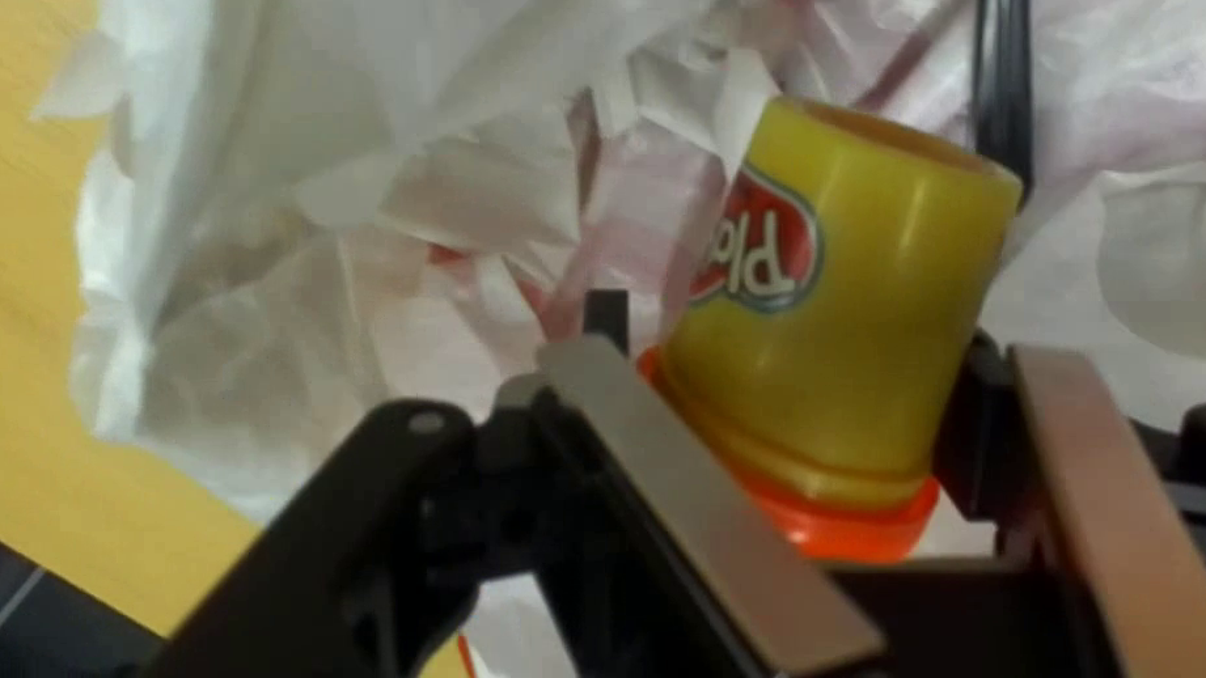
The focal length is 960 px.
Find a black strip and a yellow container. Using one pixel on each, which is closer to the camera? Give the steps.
Black strip: at (1003, 77), depth ≈ 23.8 cm
Yellow container: at (859, 287), depth ≈ 12.9 cm
Depths: 12.9 < 23.8
Closer: yellow container
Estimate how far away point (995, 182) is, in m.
0.131
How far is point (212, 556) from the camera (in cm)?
42.5
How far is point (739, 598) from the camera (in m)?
0.079
